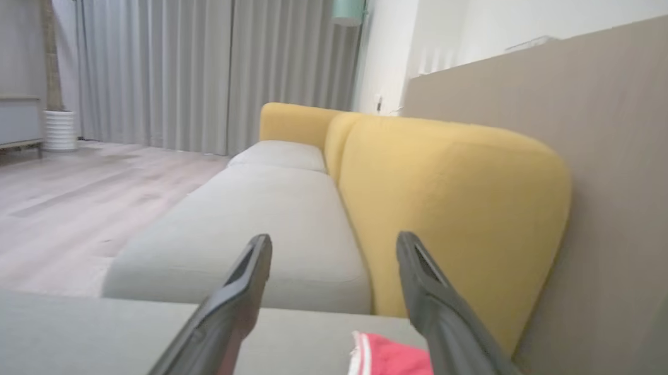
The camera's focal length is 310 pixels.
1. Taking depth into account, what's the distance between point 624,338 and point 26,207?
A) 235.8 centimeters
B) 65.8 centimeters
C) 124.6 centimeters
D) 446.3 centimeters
A
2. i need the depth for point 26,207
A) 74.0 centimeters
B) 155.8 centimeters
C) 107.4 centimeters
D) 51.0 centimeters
B
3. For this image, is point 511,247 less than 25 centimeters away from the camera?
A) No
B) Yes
A
